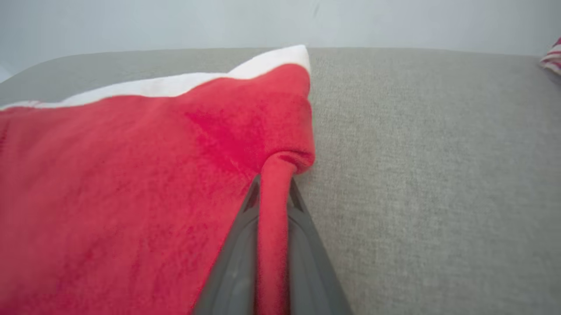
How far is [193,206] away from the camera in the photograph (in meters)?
0.119

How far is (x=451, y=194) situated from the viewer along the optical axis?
115mm

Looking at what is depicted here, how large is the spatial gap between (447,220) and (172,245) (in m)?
0.136

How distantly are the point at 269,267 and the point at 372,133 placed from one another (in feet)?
0.393

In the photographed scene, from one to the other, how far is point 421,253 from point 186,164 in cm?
13.7

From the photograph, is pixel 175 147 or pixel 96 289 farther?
pixel 175 147

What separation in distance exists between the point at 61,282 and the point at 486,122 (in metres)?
0.267

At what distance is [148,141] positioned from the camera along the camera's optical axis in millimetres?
147

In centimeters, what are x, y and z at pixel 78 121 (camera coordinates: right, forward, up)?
(-16.8, 17.3, 4.3)

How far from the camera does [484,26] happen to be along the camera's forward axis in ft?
1.060

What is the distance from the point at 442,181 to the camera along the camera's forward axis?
120mm

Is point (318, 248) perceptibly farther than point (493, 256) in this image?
No

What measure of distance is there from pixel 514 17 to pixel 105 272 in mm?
564

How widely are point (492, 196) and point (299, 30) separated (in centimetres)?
40.6

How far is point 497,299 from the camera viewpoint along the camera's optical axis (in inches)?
3.32

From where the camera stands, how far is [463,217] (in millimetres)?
106

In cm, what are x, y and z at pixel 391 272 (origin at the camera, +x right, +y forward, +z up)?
(4.9, 9.6, -4.4)

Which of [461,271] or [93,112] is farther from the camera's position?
[93,112]

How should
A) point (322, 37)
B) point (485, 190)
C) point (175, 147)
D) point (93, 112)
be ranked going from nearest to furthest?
1. point (485, 190)
2. point (175, 147)
3. point (93, 112)
4. point (322, 37)

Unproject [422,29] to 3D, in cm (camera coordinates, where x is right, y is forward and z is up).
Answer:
(23.5, 34.9, 24.1)

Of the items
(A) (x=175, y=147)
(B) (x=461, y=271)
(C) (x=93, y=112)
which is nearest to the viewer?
(B) (x=461, y=271)

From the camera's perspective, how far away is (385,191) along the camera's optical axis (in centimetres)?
12.0

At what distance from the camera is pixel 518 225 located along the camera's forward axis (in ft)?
0.330
